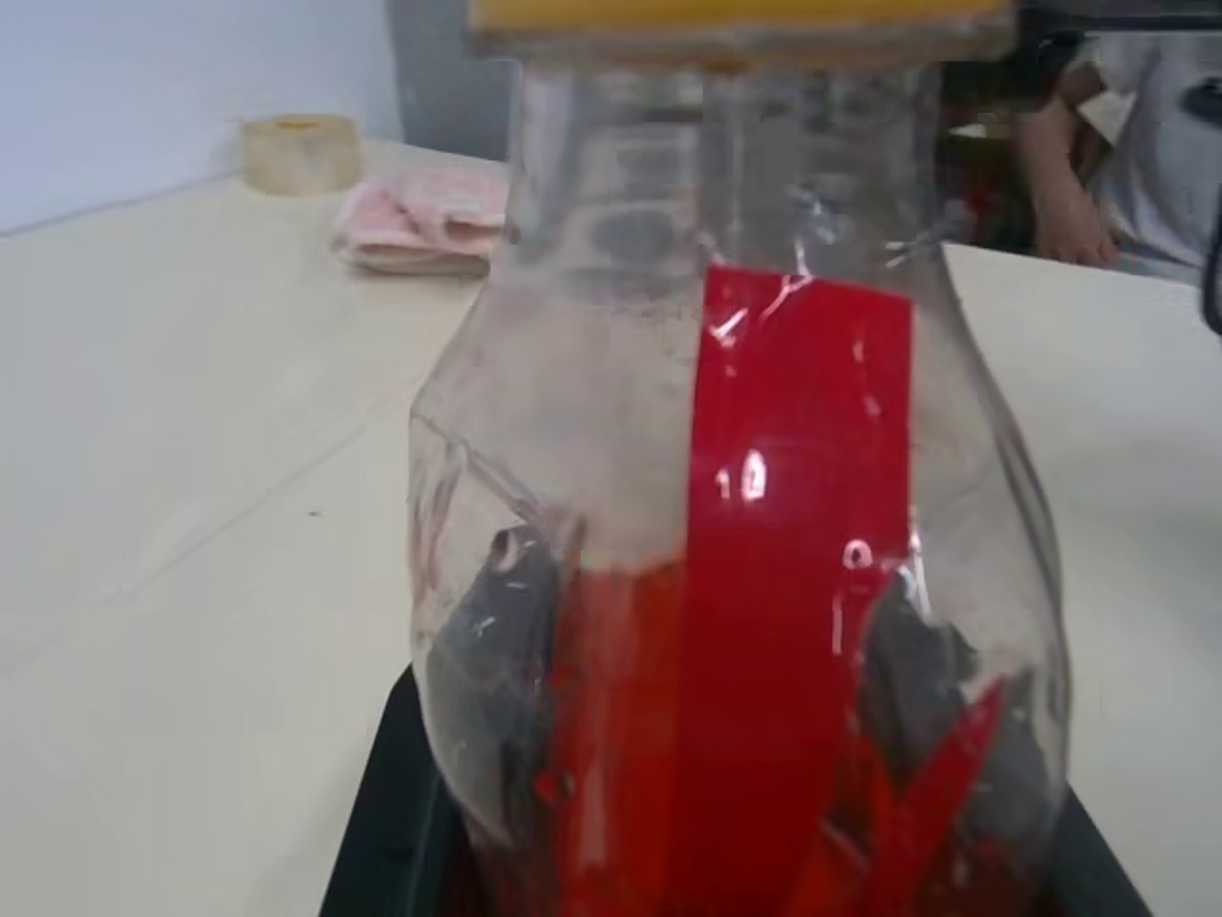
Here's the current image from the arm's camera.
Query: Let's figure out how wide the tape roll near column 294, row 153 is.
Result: 10.0 centimeters
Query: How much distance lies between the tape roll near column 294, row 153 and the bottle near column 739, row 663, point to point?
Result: 69.8 centimeters
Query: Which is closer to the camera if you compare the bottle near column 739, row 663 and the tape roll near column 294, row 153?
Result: The bottle
